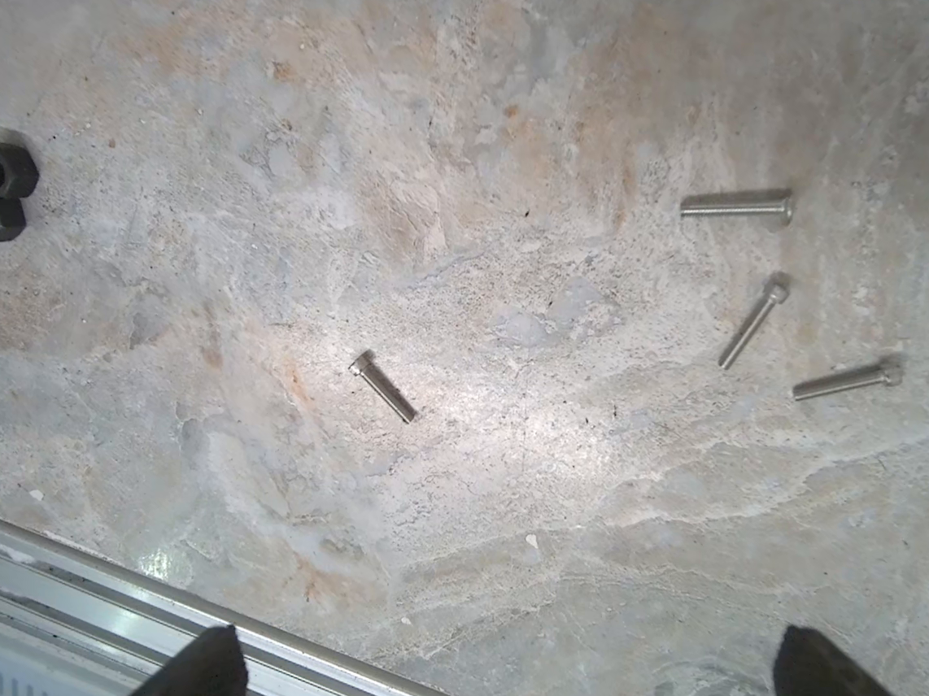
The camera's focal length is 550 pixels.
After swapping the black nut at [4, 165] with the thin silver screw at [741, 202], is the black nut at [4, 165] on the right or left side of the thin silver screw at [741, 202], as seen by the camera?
right
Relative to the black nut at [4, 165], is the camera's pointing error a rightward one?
yes
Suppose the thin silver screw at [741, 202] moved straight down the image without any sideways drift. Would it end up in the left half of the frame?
no
